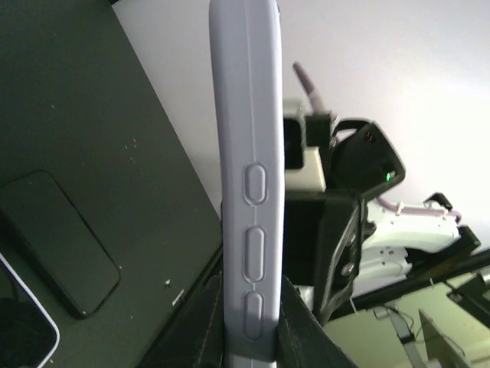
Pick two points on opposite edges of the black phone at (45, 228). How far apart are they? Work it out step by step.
True size ≈ 15.0 cm
Edge pixels: (11, 182), (101, 304)
Size in the image = √((101 − 11)² + (304 − 182)²) = 152 px
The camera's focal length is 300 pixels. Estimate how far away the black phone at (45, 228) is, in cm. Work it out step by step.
Distance from the camera = focal length × true size ÷ size in the image = 300 × 15.0 ÷ 152 = 29.6 cm
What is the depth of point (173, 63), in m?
0.794
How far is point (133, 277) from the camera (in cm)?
38.4
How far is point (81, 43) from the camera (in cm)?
51.4
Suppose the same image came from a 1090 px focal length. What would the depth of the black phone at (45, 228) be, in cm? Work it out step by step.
Distance from the camera = focal length × true size ÷ size in the image = 1090 × 15.0 ÷ 152 = 107.6 cm
